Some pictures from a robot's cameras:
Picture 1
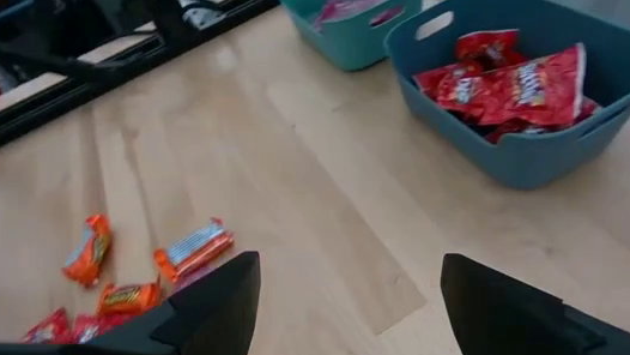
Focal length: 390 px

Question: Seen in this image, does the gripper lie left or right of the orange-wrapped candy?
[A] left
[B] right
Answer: B

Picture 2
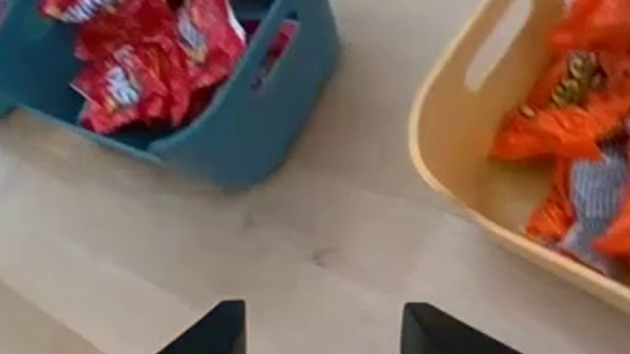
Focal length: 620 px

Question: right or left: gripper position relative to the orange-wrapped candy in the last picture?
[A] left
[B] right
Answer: A

